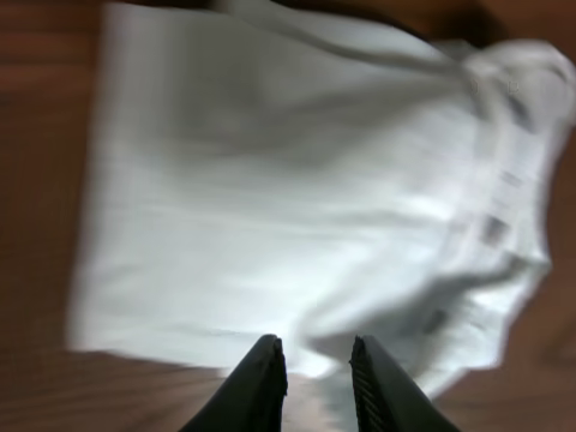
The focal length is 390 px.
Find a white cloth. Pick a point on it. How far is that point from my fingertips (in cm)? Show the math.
Where the fingertips would meet: pixel (316, 354), depth ~ 9.5 cm
White cloth: pixel (325, 154), depth ~ 22.2 cm
Ahead = object depth - fingertip depth = 22.2 - 9.5 = 12.7 cm
Right of the fingertips ~ 0.4 cm
Down from the fingertips ~ -6.9 cm
Straight-line distance = sqrt(ahead**2 + right**2 + down**2) = sqrt(12.7**2 + 0.4**2 + (-6.9)**2) = 14.5 cm
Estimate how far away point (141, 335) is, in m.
0.221
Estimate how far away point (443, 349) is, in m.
0.258
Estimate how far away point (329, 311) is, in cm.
23.9
